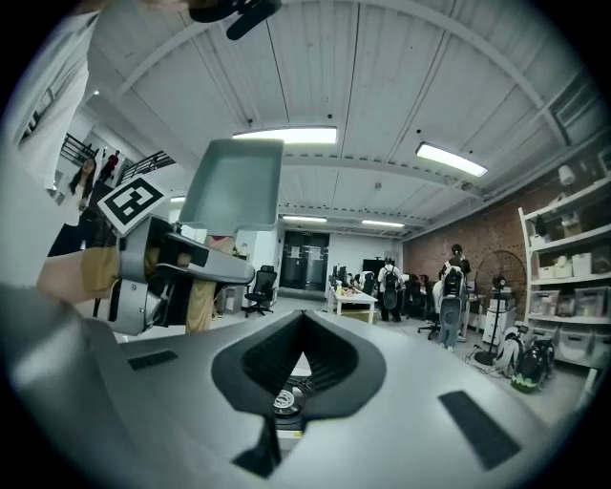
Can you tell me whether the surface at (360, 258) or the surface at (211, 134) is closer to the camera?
The surface at (211, 134)
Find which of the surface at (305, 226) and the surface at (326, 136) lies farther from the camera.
The surface at (305, 226)
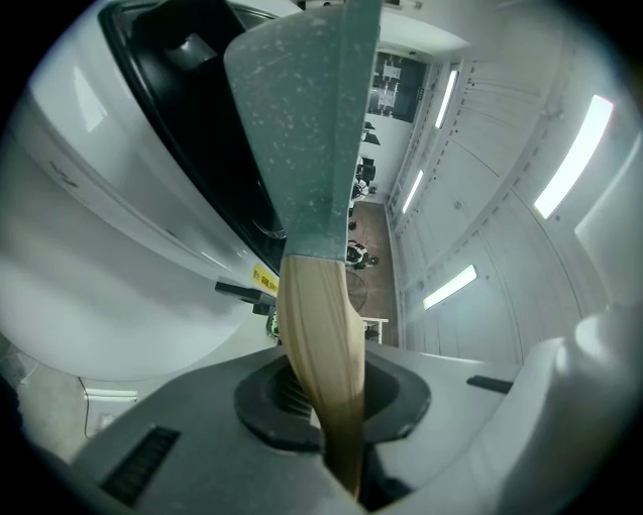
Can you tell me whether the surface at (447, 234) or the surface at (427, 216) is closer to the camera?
The surface at (447, 234)
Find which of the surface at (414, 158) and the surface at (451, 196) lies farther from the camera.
The surface at (414, 158)
